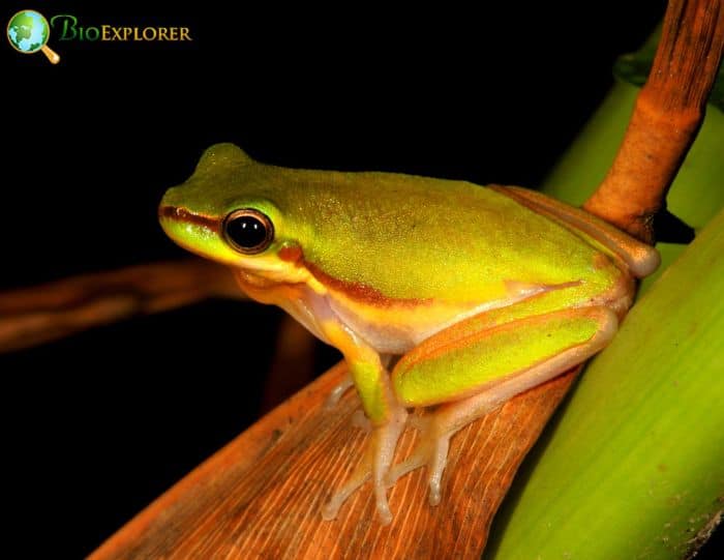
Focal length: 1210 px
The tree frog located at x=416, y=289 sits 9.0 centimeters from the camera.
